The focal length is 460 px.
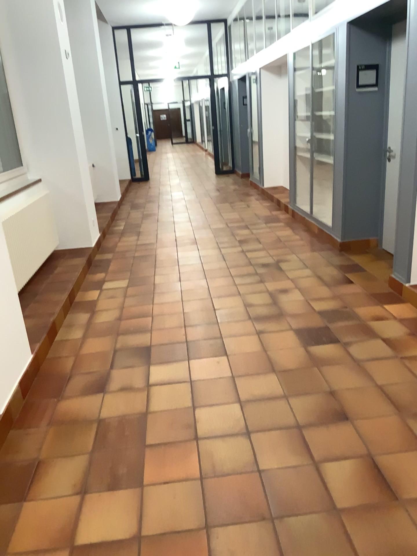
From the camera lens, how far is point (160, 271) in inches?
184

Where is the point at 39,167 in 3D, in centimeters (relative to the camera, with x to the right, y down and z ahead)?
(-175, -109, 481)

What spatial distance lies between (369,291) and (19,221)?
2.96 m

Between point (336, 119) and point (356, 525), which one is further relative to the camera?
point (336, 119)

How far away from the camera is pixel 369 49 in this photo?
4328mm

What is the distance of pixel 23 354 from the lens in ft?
8.82

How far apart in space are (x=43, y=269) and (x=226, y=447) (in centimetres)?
298

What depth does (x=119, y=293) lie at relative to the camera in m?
4.18

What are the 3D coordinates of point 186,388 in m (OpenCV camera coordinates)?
(-0.12, 0.66, 2.63)

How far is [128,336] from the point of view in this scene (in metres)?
3.33

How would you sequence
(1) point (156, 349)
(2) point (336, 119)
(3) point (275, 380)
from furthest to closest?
(2) point (336, 119) → (1) point (156, 349) → (3) point (275, 380)

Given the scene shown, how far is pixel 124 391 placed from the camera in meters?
2.65

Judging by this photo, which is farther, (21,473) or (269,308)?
(269,308)

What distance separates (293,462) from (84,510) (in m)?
0.89

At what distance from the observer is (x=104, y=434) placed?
2293 millimetres

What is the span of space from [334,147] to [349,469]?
3580 millimetres

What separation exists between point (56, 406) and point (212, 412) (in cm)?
87

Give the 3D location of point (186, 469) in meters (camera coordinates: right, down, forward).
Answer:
(-0.09, 0.87, 2.03)

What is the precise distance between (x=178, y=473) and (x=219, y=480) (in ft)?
0.61

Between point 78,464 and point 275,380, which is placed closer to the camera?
point 78,464

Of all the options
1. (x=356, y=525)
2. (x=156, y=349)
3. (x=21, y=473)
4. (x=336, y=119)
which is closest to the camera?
(x=356, y=525)

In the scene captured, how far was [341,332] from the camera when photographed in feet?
10.3

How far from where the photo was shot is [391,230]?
4.51 meters
